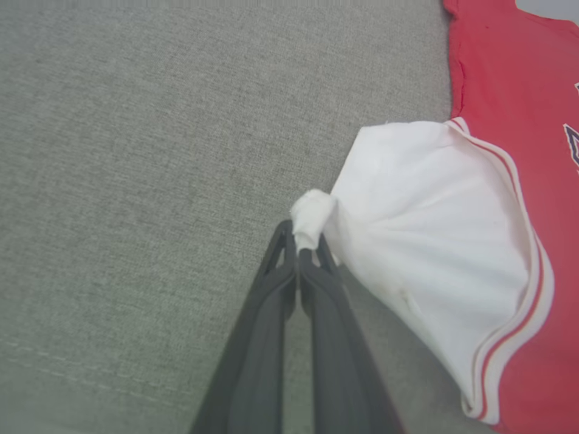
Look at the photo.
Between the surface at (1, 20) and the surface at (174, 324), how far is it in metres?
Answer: 0.205 m.
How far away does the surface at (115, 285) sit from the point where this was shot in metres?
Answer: 0.128 m.
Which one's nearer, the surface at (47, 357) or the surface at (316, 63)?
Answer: The surface at (47, 357).
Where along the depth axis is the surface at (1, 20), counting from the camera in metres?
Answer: 0.168 m.
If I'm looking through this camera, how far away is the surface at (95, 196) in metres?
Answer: 0.137 m.
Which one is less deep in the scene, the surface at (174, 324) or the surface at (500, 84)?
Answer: The surface at (174, 324).
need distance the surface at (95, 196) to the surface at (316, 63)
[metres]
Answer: 0.147 m.
